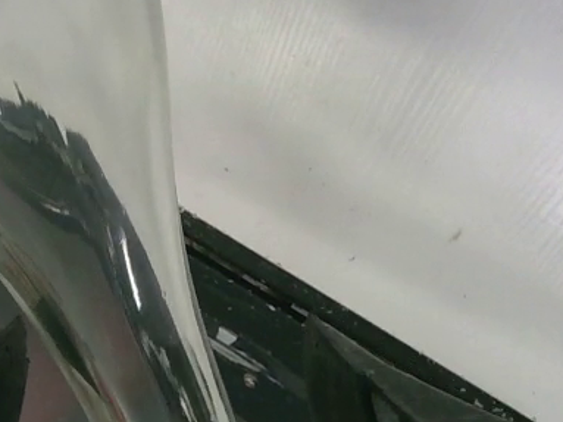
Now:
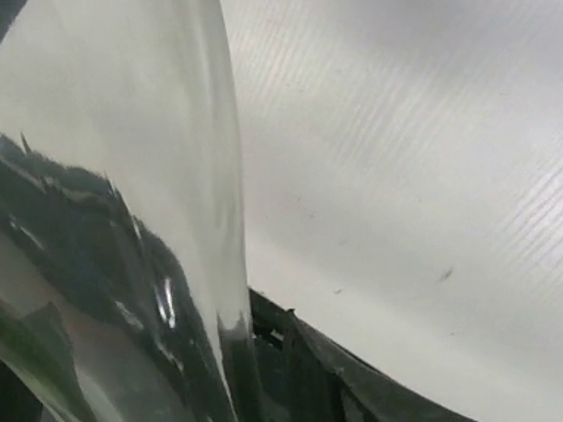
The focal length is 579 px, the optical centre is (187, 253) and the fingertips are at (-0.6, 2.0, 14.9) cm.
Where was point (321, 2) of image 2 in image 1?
out of view
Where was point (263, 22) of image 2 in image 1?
[269, 0]
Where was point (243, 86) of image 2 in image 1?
[253, 58]
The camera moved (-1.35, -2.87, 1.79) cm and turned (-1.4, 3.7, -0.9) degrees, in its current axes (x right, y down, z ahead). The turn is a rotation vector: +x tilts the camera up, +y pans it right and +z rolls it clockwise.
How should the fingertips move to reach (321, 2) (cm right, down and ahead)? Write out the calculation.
Match in image 1: out of view, so can't triangulate
Depth ≈ 29.9 cm
Right of the camera = (x - centre x) × depth / focal length = (321 - 187) × 29.9 / 579 = 6.9 cm
Down from the camera = (y - centre y) × depth / focal length = (2 - 253) × 29.9 / 579 = -13.0 cm
From the fingertips = (right, down, depth) - fingertips = (6.9, -13.0, 29.9) - (-0.6, 2.0, 14.9) = (7.5, -15.0, 15.0) cm
If I closed now, would that point be between the fingertips? no
